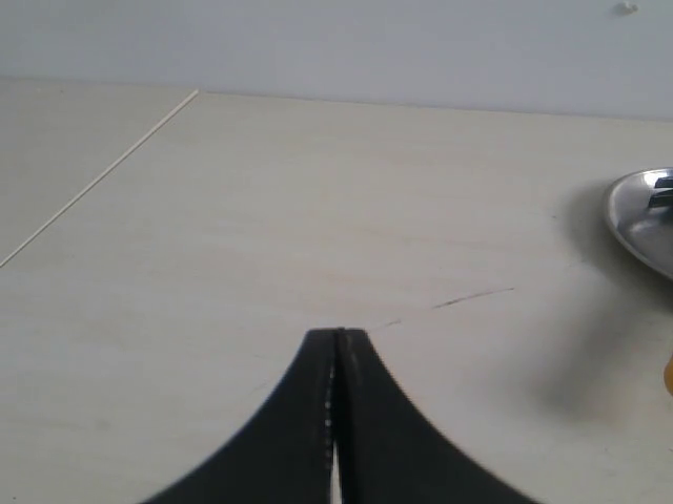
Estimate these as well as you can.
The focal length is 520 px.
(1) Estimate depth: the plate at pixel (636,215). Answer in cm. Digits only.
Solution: 45.3
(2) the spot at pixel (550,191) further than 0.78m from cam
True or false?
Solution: false
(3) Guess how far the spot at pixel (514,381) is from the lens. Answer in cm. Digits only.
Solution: 32.3
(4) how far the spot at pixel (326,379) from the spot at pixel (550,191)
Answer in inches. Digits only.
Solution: 18.1
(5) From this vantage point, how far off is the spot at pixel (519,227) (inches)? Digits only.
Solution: 17.9
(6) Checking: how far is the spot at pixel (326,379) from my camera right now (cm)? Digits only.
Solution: 9.1
